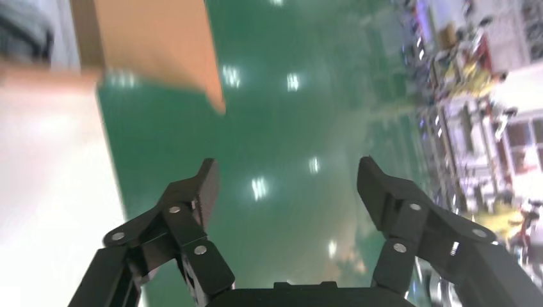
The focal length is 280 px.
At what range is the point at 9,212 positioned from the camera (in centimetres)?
26.2

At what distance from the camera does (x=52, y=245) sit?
284 millimetres

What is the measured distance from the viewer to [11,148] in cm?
26.9

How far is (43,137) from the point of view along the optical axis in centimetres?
28.9

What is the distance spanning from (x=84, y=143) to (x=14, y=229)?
0.349 feet

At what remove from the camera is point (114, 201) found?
13.39 inches

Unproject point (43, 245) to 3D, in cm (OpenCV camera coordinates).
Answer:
(-23.1, 9.0, 27.8)

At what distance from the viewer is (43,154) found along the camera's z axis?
0.948ft

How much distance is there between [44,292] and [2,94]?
0.642ft

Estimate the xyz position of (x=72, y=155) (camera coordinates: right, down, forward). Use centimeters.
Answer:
(-22.5, -0.1, 31.0)

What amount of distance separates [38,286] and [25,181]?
0.341ft

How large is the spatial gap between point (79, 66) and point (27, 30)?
1.97 inches

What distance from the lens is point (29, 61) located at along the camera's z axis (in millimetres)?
273

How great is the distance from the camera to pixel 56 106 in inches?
11.81

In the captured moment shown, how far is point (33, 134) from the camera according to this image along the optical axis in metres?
0.283

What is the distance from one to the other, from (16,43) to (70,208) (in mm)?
172

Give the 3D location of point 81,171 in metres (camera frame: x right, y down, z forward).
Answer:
(-0.218, 0.017, 0.315)

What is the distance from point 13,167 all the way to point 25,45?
121 millimetres
